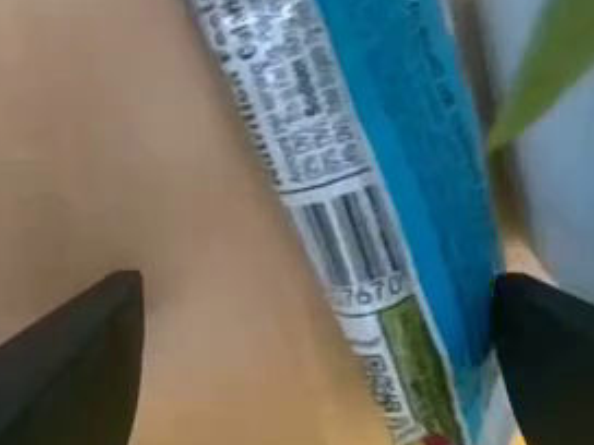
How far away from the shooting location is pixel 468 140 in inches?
4.04

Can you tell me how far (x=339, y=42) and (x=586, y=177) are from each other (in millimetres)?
39

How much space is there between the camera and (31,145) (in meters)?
0.095

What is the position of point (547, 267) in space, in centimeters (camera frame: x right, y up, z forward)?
(3.9, -0.7, 11.4)

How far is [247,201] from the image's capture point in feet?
0.355

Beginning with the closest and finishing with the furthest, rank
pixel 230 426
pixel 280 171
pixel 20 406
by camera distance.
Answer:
pixel 20 406
pixel 280 171
pixel 230 426

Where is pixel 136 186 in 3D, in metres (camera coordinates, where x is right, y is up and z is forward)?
(-0.024, 0.005, 0.101)

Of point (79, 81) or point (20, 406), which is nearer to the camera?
point (20, 406)

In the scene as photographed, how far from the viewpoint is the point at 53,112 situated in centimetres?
9.5

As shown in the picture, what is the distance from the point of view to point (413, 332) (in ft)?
0.331

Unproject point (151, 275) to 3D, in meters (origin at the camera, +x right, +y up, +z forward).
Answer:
(-0.022, -0.008, 0.105)

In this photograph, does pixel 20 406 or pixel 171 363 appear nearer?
pixel 20 406

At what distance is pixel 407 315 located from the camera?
3.93 inches

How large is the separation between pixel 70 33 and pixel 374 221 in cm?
4.9

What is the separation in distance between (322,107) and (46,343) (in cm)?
4.4

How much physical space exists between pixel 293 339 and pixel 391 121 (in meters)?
0.042

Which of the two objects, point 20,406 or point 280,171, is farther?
point 280,171

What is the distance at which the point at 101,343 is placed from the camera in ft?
0.287

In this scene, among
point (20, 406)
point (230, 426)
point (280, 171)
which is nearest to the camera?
point (20, 406)

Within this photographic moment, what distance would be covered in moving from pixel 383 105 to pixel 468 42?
3.0cm

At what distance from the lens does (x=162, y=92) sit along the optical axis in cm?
10.0

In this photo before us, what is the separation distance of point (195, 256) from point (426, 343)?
36 millimetres

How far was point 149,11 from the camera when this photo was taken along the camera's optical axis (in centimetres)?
9.7
